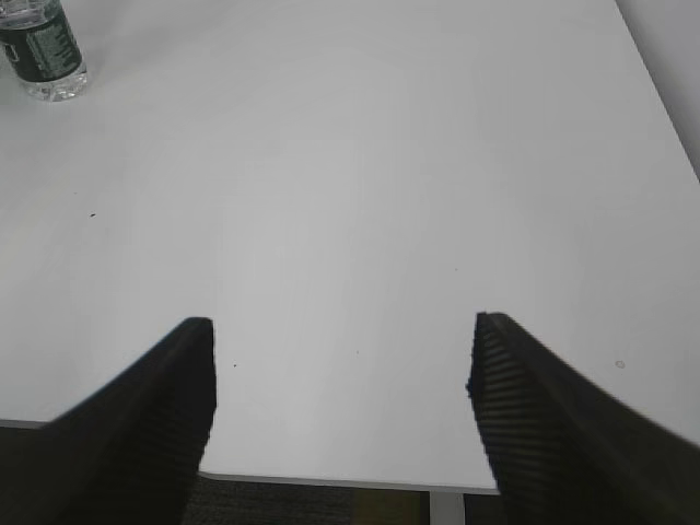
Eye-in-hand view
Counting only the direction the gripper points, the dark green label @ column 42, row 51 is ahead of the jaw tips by 0.375 m.
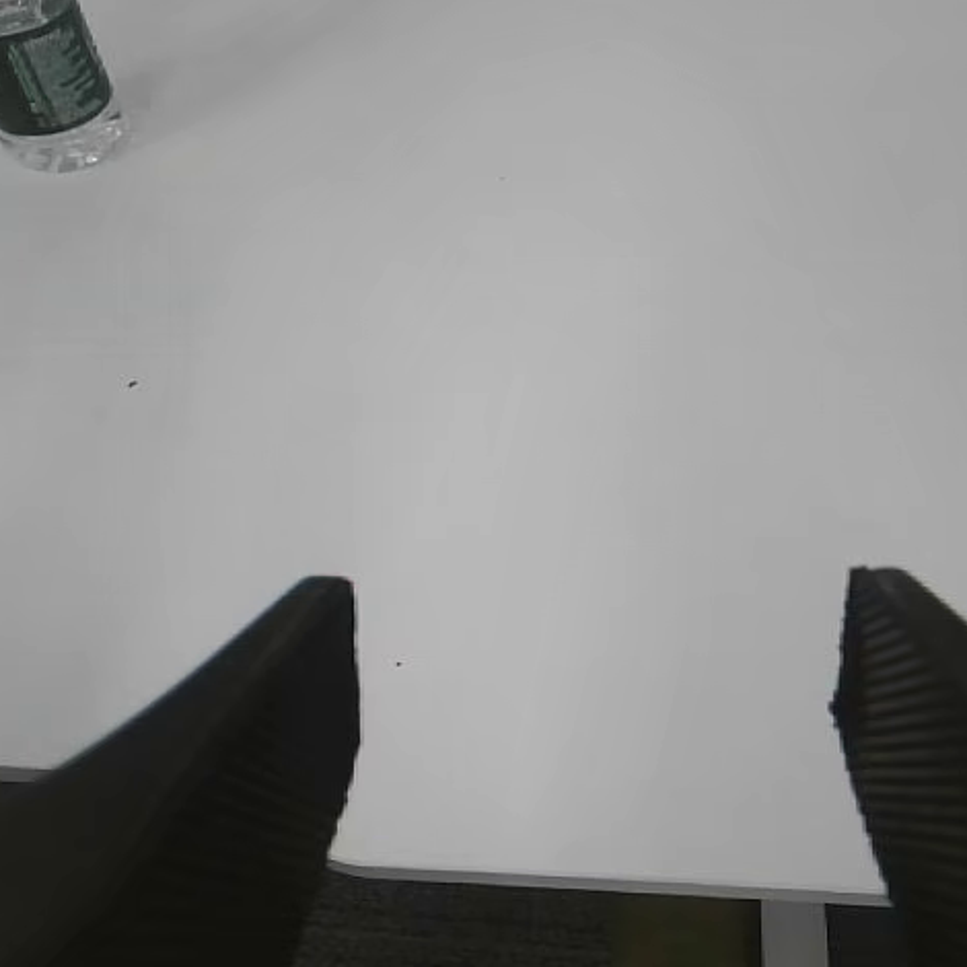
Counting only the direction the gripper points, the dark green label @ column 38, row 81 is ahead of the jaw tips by 0.377 m.
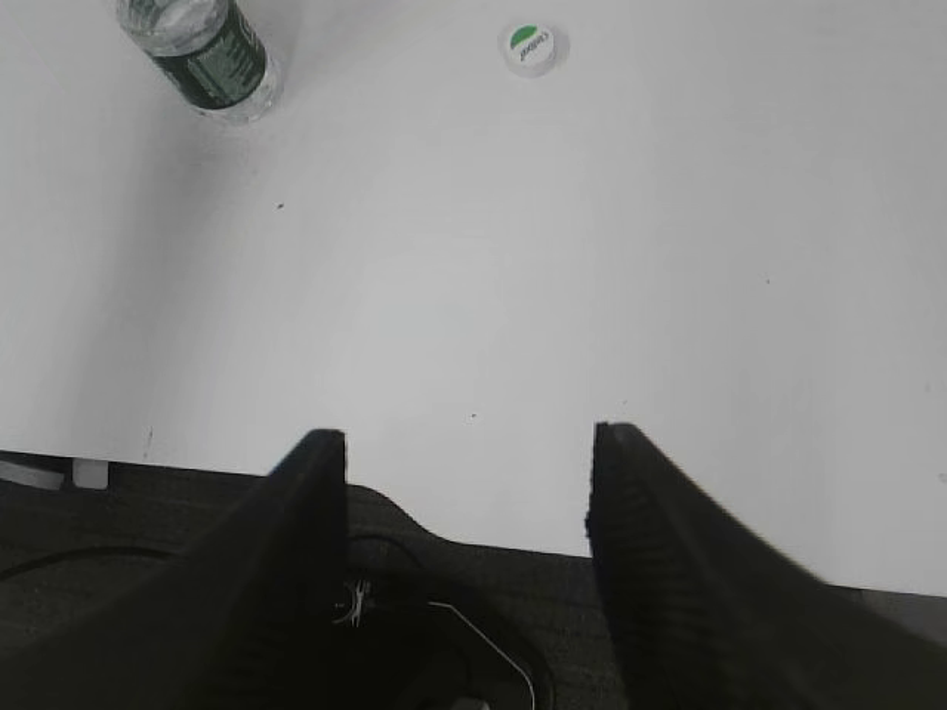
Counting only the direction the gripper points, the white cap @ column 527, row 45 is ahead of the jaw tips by 0.395 m.
